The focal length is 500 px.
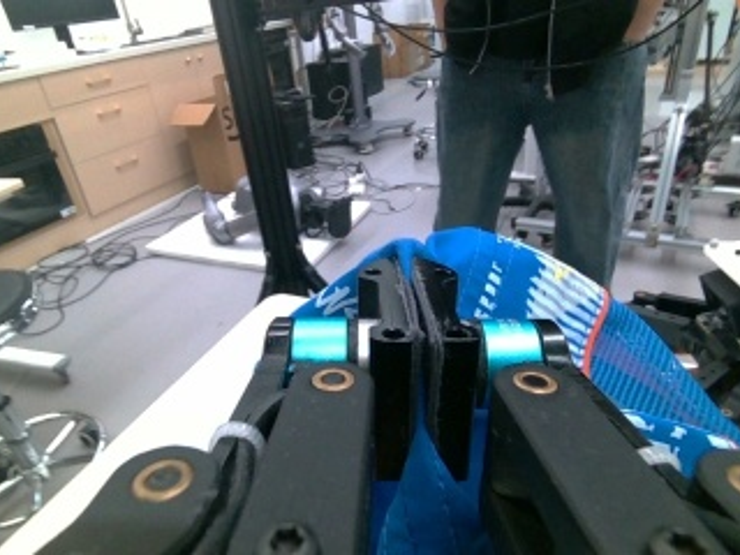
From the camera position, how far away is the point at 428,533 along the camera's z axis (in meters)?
0.083

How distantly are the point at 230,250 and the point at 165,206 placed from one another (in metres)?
0.911

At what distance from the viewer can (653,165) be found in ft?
7.968

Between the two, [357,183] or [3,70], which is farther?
[357,183]

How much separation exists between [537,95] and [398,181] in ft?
5.999

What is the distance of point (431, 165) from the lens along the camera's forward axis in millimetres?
3043

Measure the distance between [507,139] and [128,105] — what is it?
7.558ft

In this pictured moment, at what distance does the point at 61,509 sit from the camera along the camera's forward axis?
43.3 centimetres

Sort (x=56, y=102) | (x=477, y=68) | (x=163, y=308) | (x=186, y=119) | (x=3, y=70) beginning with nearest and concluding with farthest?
1. (x=477, y=68)
2. (x=163, y=308)
3. (x=3, y=70)
4. (x=56, y=102)
5. (x=186, y=119)

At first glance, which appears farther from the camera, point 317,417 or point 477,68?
point 477,68

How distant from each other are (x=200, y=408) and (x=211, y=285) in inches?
62.16

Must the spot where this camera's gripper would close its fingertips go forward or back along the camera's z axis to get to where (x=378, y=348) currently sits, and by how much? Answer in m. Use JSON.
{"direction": "back", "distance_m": 0.030}

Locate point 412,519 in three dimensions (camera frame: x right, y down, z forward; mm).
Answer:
(7, 40, 84)

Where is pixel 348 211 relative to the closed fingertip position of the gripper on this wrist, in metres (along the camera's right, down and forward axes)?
(-0.105, -0.297, 2.094)

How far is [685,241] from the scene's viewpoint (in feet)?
5.695

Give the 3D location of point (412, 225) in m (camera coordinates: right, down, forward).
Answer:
(0.194, -0.240, 2.327)

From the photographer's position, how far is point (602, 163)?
1.064m

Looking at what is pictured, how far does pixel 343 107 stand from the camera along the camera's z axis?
3.706 m

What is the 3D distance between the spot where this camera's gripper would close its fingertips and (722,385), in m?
0.295

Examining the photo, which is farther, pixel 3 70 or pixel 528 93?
pixel 3 70

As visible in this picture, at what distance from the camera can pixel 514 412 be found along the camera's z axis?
0.219 ft

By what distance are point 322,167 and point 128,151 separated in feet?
3.736

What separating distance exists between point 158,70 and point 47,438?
2.201 m

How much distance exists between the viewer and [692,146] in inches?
83.80

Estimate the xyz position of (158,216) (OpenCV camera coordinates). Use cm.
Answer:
(-117.7, -34.0, 274.7)

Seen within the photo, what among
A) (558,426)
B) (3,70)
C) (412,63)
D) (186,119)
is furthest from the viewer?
(412,63)

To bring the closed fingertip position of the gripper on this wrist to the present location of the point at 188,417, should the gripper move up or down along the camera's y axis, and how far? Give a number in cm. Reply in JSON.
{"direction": "down", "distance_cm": 13.6}
